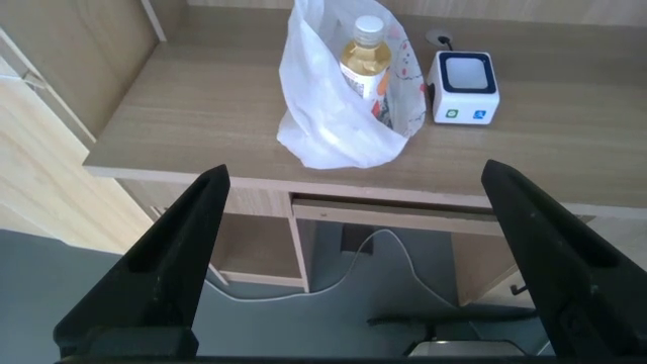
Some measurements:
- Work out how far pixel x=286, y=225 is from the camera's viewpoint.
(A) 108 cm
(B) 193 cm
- (A) 108 cm
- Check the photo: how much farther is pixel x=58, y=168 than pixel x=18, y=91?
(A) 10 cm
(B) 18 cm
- (B) 18 cm
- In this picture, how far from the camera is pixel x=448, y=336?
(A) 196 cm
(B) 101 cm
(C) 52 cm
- (B) 101 cm
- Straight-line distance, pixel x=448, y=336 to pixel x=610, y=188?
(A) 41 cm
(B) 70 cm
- (B) 70 cm
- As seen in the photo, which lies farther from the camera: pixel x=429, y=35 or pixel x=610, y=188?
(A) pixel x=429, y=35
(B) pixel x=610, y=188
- (A) pixel x=429, y=35
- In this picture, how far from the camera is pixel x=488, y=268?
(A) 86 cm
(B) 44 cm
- (A) 86 cm
